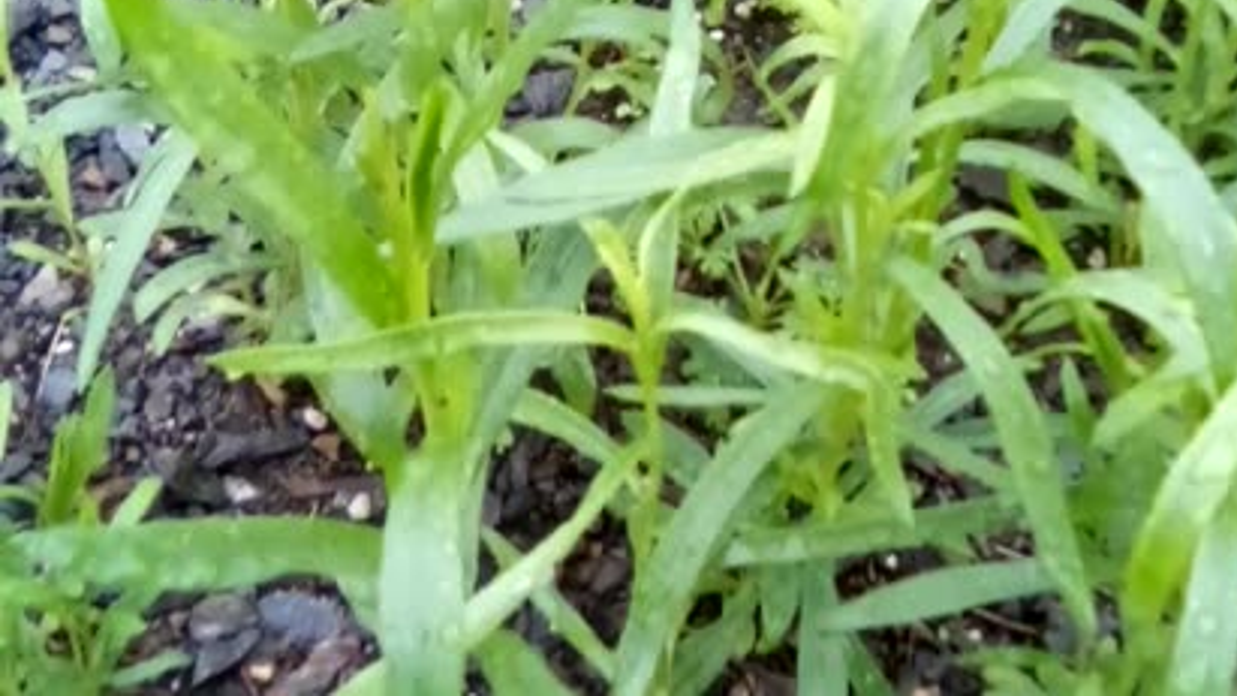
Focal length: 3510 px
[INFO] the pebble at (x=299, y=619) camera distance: 62.3 centimeters.
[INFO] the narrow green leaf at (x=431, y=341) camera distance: 50.2 centimeters.
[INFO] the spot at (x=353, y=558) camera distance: 52.7 centimeters.
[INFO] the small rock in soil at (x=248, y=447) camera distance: 64.5 centimeters.
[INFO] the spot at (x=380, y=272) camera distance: 50.1 centimeters.
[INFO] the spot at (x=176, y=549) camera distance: 51.3 centimeters.
